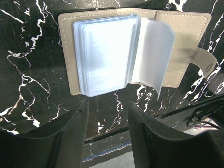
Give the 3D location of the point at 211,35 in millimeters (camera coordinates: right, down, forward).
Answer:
(157, -75, 238)

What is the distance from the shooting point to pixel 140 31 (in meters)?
0.17

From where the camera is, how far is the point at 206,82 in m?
0.34

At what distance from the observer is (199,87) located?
1.112 feet

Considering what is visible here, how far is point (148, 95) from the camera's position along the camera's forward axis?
281mm

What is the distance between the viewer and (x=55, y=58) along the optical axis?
0.536 feet

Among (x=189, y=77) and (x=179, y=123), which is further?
(x=179, y=123)

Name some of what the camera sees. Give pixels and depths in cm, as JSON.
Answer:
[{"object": "table", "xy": [5, 70], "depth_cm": 15.1}, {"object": "open card holder", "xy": [132, 49], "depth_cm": 17.5}]

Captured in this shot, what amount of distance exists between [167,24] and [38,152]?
0.16 meters

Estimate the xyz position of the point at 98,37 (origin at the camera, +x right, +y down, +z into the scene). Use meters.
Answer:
(-0.014, -0.045, 0.147)

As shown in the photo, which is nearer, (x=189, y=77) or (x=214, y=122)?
(x=189, y=77)

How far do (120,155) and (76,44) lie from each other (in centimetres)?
37.7

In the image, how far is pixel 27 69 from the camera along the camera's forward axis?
0.522ft

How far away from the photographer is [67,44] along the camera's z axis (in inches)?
5.95

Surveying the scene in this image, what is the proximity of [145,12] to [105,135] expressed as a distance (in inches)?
9.84

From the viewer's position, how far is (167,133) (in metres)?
0.07

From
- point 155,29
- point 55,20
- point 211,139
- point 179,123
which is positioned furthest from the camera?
point 179,123

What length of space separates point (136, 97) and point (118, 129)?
3.80 inches
